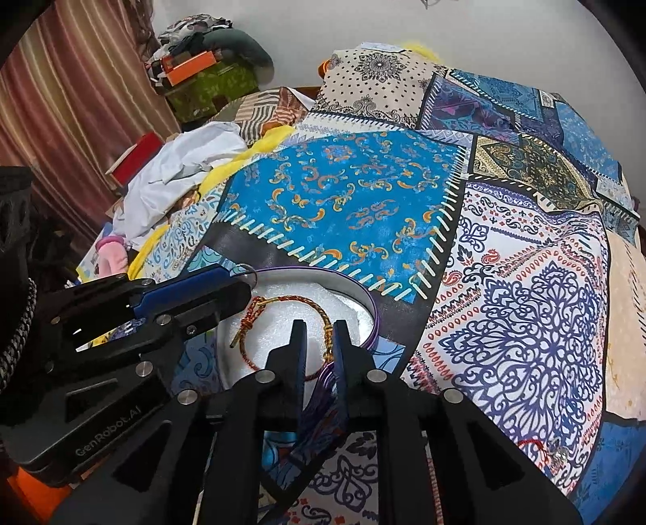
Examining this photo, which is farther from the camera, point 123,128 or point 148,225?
point 123,128

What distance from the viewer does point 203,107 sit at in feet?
3.76

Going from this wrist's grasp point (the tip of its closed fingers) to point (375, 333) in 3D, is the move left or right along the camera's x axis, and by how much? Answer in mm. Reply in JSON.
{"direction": "right", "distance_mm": 32}

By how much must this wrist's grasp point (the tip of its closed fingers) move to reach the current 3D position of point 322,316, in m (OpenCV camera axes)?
(0.004, -0.007, 0.017)

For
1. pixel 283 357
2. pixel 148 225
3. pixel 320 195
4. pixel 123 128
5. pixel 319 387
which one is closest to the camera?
pixel 283 357

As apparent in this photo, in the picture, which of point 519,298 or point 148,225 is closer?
point 519,298

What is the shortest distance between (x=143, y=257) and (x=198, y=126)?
127.8cm

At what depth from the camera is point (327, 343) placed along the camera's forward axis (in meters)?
0.13

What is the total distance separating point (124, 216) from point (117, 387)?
0.75m

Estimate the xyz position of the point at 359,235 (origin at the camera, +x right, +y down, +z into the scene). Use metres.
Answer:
(0.036, -0.025, 0.196)

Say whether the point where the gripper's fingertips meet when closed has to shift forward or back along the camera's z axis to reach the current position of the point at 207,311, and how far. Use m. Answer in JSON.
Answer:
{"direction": "back", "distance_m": 0.026}

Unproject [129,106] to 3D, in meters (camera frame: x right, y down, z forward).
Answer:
(-1.183, -1.026, 1.010)

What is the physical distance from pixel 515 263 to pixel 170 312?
21.2 cm

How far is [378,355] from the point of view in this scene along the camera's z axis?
0.15 metres

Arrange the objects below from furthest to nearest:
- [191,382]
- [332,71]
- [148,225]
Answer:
1. [148,225]
2. [332,71]
3. [191,382]

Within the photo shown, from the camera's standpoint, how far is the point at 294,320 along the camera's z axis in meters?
0.12

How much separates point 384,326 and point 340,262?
6.0cm

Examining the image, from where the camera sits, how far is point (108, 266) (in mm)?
478

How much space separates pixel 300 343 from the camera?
10.0cm

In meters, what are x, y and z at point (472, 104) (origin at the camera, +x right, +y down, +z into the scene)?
(0.323, -0.332, 0.353)

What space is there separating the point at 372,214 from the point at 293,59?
4.996 feet

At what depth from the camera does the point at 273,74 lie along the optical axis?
1.26 meters

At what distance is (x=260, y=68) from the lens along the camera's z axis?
123.2 centimetres

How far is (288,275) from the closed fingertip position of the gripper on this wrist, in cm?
4.9

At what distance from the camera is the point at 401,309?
161 millimetres

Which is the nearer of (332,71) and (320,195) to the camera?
(320,195)

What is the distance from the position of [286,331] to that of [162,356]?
82mm
